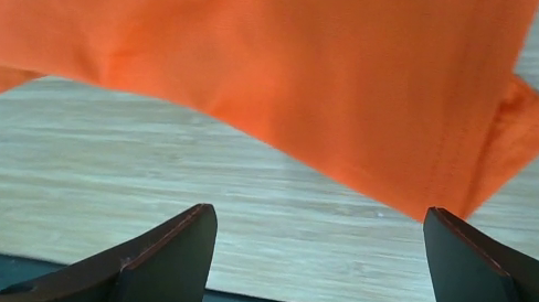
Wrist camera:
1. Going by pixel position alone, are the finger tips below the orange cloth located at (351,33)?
Yes.
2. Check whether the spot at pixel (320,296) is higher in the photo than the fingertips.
No.
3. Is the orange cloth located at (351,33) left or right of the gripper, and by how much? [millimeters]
13 mm right, more or less.
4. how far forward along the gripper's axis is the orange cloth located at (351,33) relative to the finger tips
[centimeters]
About 7.0 cm along the axis.
